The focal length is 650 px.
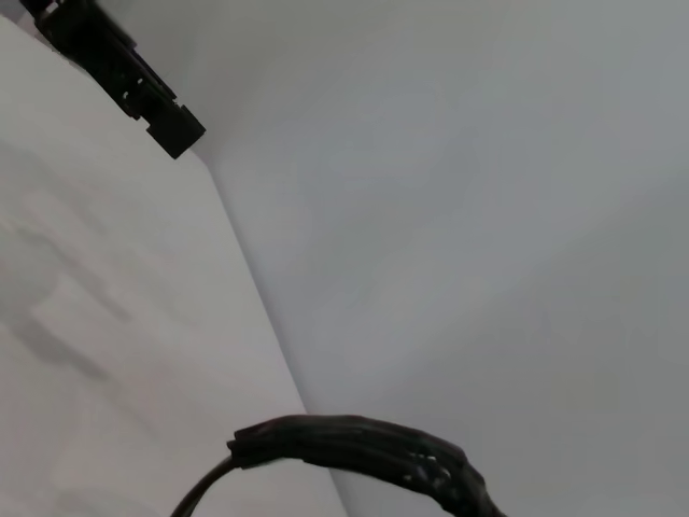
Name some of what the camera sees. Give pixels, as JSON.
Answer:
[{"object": "thick black hoop handle", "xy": [366, 448]}]

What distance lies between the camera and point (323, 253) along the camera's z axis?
0.576 metres

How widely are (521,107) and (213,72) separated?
1.380 ft

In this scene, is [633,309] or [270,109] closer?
[633,309]

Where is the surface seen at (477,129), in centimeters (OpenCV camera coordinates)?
(10.1, -10.5, 52.5)

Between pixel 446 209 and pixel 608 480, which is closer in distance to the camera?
pixel 608 480

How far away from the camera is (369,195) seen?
22.39 inches

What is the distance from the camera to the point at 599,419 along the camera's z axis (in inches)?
15.60

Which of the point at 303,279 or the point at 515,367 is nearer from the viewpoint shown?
the point at 515,367

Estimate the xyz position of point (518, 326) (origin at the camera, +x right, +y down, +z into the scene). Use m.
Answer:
(0.114, 0.046, 0.447)

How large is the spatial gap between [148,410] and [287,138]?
37.4 cm

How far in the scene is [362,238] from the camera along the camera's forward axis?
556 mm

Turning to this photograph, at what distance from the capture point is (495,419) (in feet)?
1.420

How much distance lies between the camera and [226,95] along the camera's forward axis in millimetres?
755

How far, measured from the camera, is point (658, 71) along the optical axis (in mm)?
450

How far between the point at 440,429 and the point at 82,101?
416mm

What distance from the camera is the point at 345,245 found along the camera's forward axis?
56.6 centimetres

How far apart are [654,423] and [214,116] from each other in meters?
0.564
